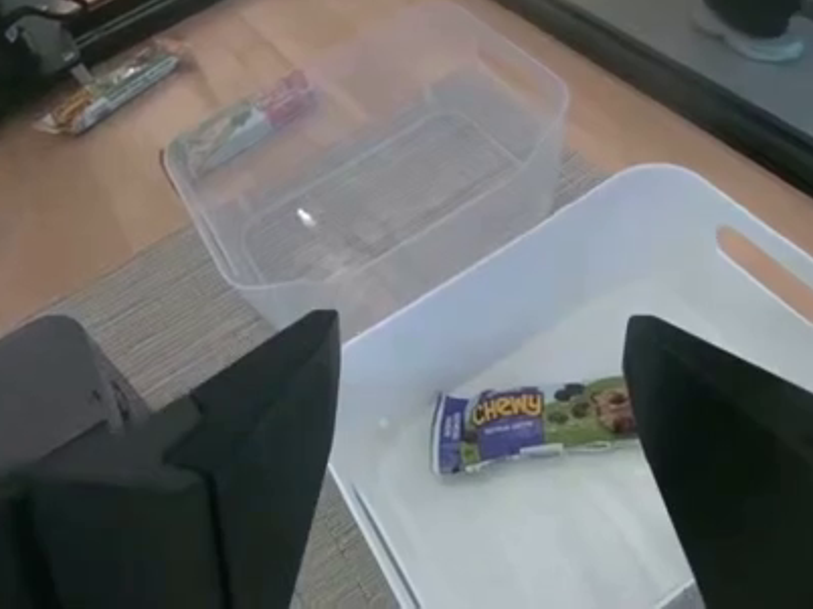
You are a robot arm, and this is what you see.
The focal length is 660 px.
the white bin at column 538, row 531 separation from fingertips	20.6 cm
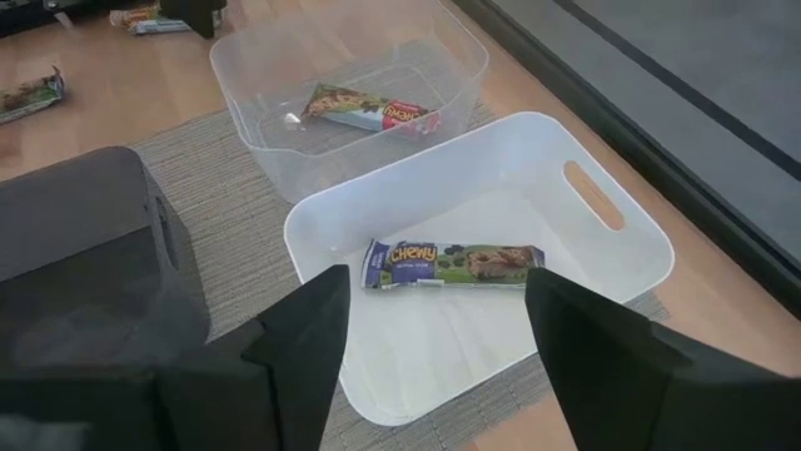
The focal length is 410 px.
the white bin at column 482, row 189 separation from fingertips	23.6 cm
